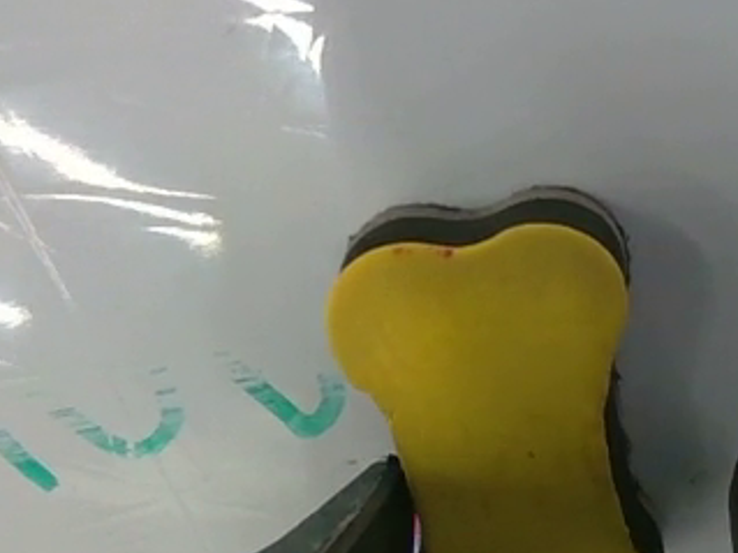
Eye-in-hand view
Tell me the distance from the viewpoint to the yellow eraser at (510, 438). 12.8 cm
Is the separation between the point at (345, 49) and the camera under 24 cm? yep
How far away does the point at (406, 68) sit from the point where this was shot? 12.9 cm
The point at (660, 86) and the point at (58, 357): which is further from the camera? the point at (58, 357)
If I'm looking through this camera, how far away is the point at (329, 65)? 13.1 cm
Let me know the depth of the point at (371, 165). 13.6 cm
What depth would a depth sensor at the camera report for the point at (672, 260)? 13.5 cm
